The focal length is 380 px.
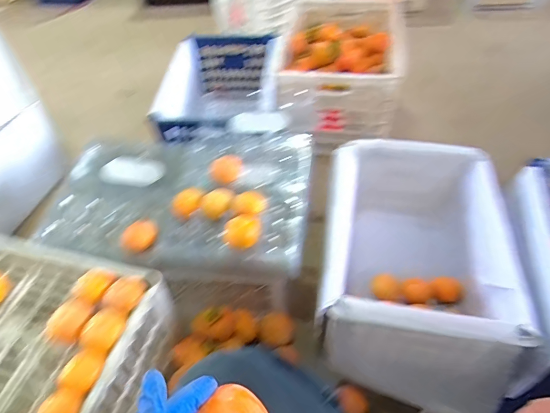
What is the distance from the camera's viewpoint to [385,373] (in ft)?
2.027

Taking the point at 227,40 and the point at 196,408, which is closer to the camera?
the point at 196,408

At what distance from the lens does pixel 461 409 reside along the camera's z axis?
0.590 m

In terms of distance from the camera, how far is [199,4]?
2007mm

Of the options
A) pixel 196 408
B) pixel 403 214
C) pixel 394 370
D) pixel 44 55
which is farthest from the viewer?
pixel 44 55

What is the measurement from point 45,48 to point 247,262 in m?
1.332

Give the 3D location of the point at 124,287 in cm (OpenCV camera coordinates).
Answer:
(-25.6, 13.7, 62.4)

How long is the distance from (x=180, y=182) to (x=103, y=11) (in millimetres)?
1280

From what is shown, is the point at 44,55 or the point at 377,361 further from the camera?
the point at 44,55

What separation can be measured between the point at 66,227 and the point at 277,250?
438 mm

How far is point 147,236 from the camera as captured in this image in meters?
0.705

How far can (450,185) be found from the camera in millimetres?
833

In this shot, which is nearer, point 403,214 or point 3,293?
point 3,293

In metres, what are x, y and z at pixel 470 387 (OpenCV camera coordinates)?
(0.290, 0.270, 0.582)

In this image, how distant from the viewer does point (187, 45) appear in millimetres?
1151

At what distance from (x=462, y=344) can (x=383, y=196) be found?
0.414 metres

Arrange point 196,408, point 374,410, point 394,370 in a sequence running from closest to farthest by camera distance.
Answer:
point 196,408 < point 394,370 < point 374,410

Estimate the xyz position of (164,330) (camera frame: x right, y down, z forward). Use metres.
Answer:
(-0.213, 0.237, 0.712)

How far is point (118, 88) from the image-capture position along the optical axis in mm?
1493

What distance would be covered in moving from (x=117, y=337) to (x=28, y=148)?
2.342 feet

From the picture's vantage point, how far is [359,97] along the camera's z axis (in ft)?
3.358

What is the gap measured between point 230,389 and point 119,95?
149.6cm

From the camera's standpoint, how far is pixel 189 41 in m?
1.157
